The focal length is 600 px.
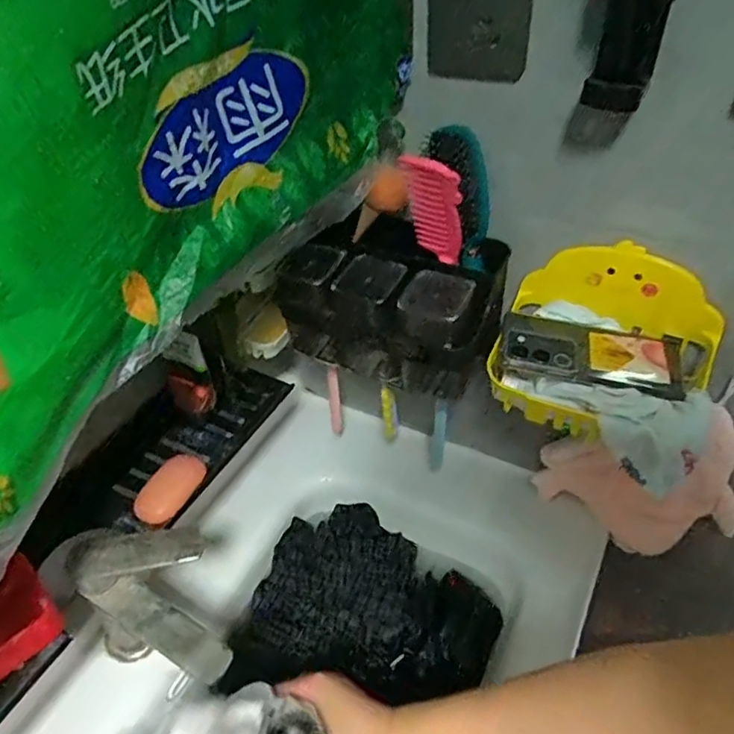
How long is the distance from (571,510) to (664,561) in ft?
0.389

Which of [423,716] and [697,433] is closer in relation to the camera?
[423,716]

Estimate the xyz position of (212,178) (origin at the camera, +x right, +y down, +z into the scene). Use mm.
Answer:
(-116, -142, 451)

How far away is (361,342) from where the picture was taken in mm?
622

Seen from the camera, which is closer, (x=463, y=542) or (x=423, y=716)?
(x=423, y=716)

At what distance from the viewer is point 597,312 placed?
60.8 cm

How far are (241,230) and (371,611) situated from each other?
45.8cm

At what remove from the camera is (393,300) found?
565mm

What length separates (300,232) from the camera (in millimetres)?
506

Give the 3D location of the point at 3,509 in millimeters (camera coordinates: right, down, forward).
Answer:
(-210, 82, 345)

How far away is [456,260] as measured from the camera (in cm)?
59.3

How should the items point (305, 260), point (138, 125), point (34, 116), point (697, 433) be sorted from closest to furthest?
point (34, 116), point (138, 125), point (697, 433), point (305, 260)

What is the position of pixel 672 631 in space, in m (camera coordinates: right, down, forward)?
(0.365, 0.316, 0.714)

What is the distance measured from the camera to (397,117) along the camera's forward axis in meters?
0.547

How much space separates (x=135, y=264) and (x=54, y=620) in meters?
0.331

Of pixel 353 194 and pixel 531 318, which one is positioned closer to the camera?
pixel 353 194

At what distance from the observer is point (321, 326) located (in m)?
0.629

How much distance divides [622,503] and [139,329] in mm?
559

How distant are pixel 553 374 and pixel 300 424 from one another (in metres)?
0.426

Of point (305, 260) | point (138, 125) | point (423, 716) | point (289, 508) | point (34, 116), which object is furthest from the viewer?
point (289, 508)

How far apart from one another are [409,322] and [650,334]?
0.240 m

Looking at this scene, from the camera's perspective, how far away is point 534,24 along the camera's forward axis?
1.561 ft

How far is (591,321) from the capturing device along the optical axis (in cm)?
59.8
